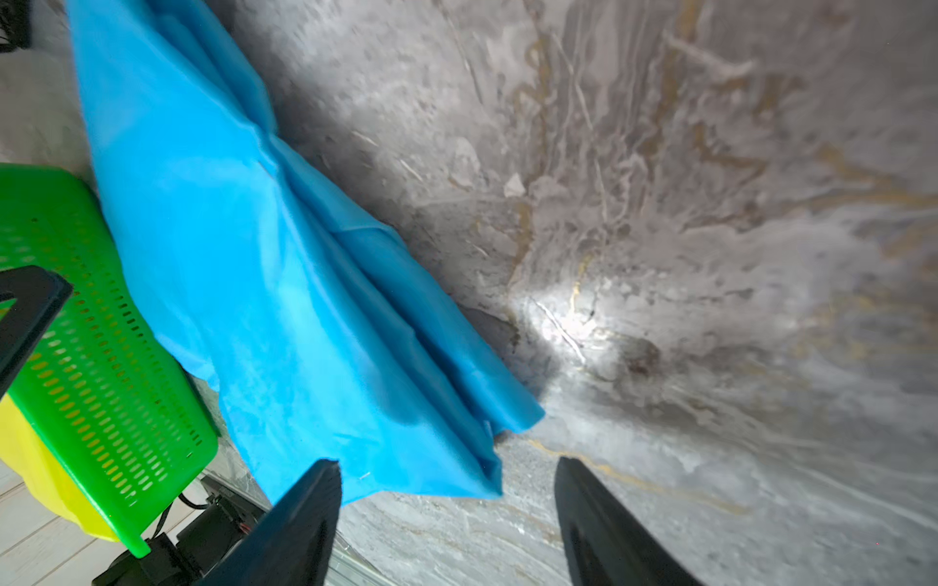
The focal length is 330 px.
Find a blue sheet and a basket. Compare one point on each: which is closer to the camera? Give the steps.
Blue sheet: at (281, 291), depth ≈ 12.3 cm
Basket: at (102, 393), depth ≈ 27.8 cm
Comparison: 12.3 < 27.8
Closer: blue sheet
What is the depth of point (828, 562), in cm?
8.9
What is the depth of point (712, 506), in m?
0.100
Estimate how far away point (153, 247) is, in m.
0.171
